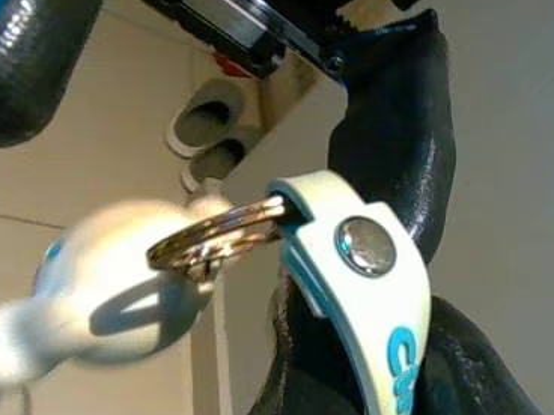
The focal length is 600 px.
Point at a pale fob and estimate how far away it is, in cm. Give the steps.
Location: (100, 307)
Opposite edges: (83, 221), (115, 362)
Apparent span = sqrt((115 - 83)^2 + (362 - 221)^2) = 145 px
True span ≈ 2.2 cm
Depth = focal length * true span / apparent span = 600 * 2.2 / 145 = 9.1 cm
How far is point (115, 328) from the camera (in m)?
0.084
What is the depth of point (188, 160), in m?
1.198
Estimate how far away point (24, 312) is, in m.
0.084
